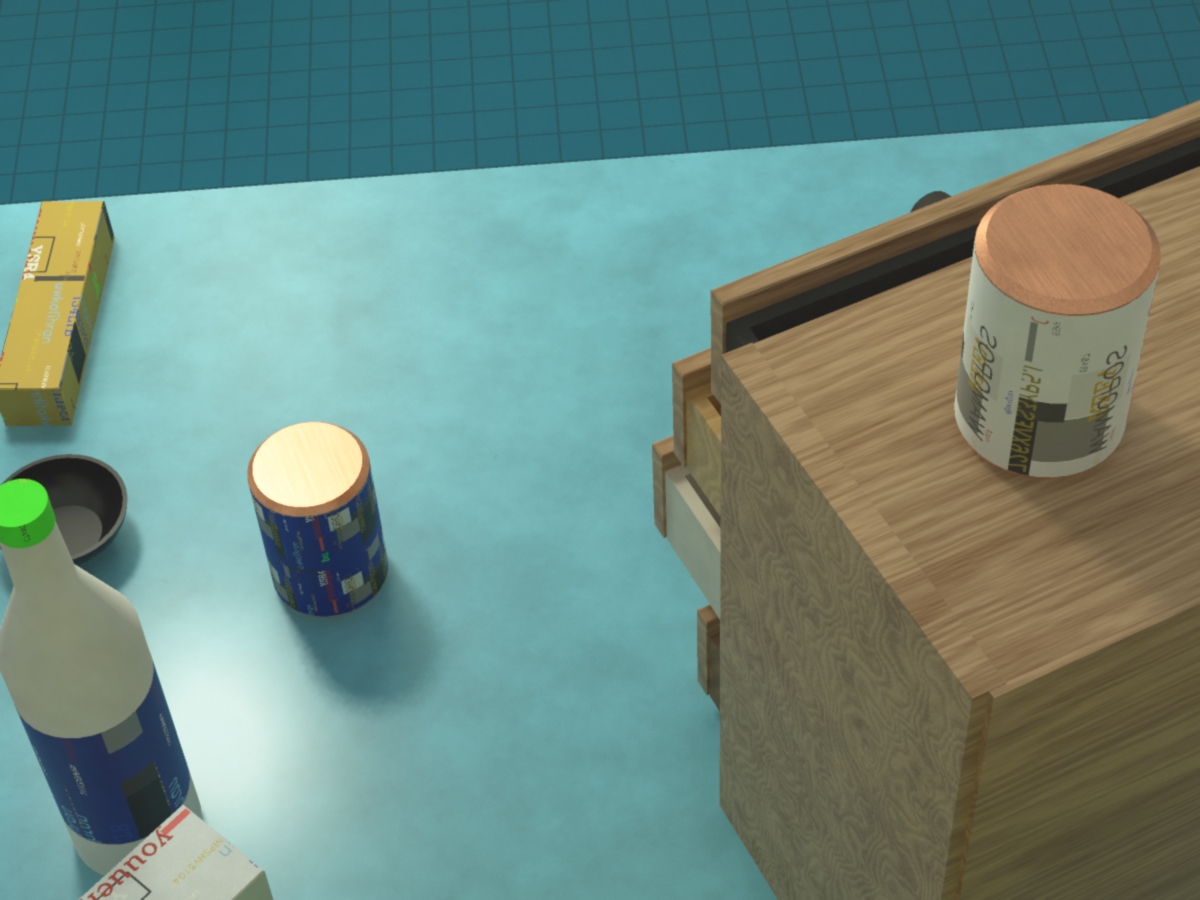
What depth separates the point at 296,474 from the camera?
1.354m

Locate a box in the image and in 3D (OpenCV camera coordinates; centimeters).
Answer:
(55, 314), at (-37.3, -9.3, 154.8)

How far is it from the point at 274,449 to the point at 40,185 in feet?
4.350

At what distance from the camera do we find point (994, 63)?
2653 mm

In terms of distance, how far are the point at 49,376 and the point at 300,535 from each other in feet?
0.873

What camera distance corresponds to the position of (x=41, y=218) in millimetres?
1610

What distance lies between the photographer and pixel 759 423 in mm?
1011

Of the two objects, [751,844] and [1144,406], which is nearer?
[1144,406]

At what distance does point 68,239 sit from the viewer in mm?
1595

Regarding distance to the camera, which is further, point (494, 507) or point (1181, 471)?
point (494, 507)

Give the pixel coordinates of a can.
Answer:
[1054,329]

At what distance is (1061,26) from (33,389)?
1.576m

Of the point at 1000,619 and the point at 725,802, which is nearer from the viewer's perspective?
the point at 1000,619

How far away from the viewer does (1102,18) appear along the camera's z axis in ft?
8.851

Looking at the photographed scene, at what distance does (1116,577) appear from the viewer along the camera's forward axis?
0.936 m

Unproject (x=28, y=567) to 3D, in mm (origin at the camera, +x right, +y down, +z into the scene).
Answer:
(-282, 58, 1115)

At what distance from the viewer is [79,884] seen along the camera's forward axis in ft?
4.281

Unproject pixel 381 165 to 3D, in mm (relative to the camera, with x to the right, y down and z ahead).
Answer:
(-250, -325, 2580)

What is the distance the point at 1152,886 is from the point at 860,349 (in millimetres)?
322
